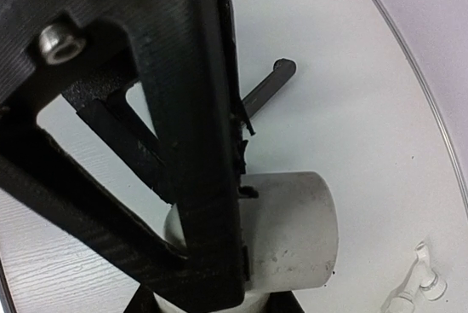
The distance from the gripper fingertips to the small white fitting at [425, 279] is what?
approximately 39.9 cm
